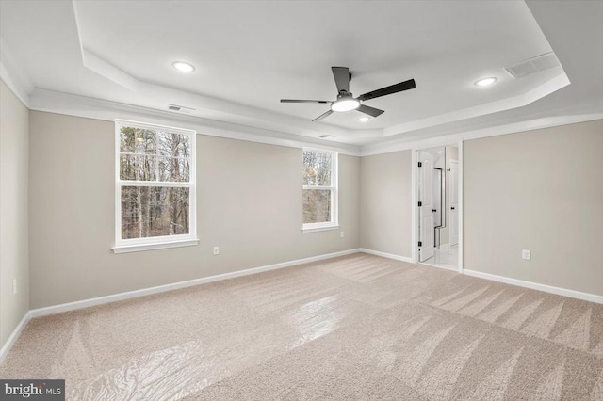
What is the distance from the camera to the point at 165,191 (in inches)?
151

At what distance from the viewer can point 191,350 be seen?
2.36 meters

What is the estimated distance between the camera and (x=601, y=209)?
134 inches

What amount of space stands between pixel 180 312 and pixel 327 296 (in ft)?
5.68

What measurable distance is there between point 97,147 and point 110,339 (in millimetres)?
2130

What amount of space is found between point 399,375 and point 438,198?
5641mm

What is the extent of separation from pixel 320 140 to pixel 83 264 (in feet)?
13.4

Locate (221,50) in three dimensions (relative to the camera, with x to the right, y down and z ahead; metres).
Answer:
(-0.69, -1.30, 2.44)

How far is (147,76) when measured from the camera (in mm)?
2982

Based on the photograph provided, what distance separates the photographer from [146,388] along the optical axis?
1890 millimetres

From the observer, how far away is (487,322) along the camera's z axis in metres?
2.87

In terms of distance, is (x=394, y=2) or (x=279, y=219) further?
(x=279, y=219)

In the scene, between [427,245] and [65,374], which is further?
[427,245]

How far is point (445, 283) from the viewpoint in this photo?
163 inches

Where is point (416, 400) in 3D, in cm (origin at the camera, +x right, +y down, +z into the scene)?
(73, 126, 178)

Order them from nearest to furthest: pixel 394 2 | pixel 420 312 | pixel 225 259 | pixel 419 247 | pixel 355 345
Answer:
pixel 394 2, pixel 355 345, pixel 420 312, pixel 225 259, pixel 419 247

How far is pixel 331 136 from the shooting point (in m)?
5.17

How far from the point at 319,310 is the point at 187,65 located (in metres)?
2.89

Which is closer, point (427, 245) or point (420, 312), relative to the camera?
point (420, 312)

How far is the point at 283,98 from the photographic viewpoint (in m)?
3.59

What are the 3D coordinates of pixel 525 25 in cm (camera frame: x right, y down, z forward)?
(161, -126, 204)

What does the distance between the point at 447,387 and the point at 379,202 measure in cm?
431

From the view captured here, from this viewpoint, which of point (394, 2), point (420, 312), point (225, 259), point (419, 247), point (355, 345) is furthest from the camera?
point (419, 247)
